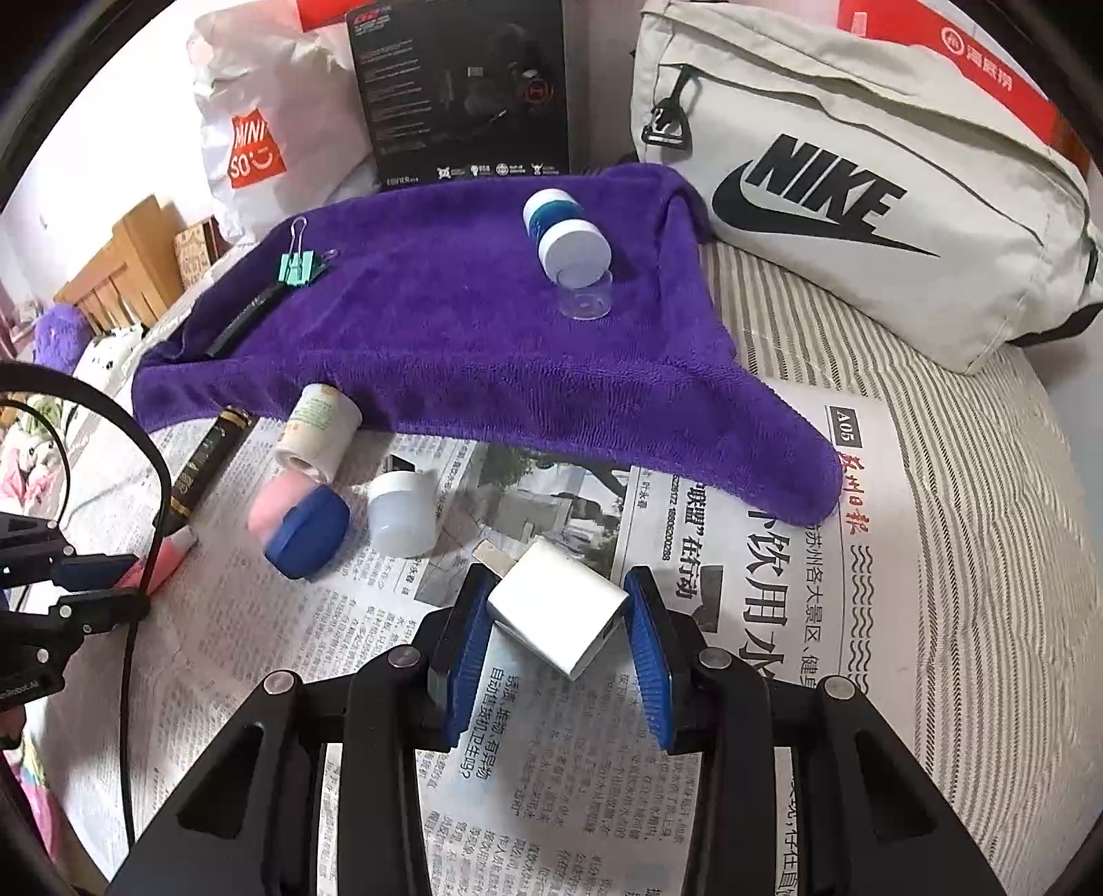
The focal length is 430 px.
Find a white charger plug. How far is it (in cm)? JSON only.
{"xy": [549, 598], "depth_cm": 10.2}
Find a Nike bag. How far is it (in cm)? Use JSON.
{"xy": [840, 156], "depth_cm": 14.9}
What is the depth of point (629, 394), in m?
0.13
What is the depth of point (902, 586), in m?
0.11
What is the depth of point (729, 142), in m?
0.19
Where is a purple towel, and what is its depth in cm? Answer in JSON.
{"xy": [434, 322], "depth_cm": 20.4}
